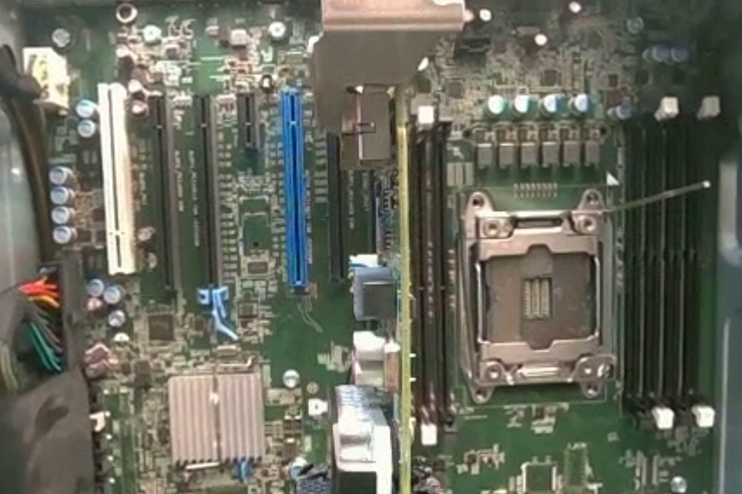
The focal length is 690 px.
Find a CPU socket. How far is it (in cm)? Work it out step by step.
Pixel: (536, 299)
Endpoints: (537, 212), (537, 383)
Size in pixels = 383 - 212 = 171 px
Real size ≈ 8.3 cm
Depth = focal length * real size / size in pixels = 690 * 8.3 / 171 = 33.5 cm
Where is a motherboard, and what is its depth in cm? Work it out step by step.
Pixel: (545, 123)
Endpoints: (86, 284), (710, 262)
Size in pixels = sqrt((710 - 86)^2 + (284 - 262)^2) = 624 px
Real size ≈ 30.2 cm
Depth = focal length * real size / size in pixels = 690 * 30.2 / 624 = 33.4 cm
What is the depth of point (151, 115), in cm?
31.6
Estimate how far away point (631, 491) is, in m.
0.345
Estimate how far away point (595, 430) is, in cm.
34.2
